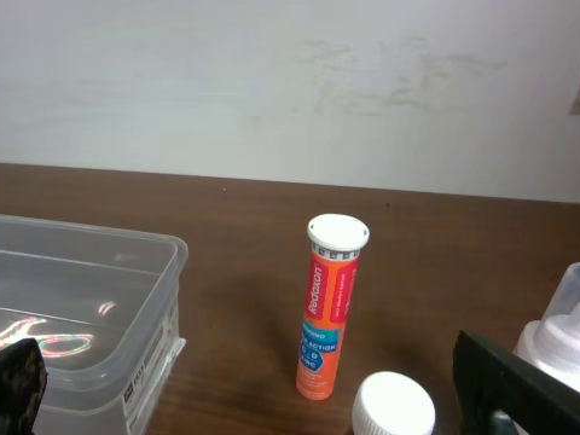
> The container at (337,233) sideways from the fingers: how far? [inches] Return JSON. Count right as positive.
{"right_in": 2}
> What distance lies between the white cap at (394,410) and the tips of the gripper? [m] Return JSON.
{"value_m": 0.09}
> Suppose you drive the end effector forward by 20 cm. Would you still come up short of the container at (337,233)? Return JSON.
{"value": false}
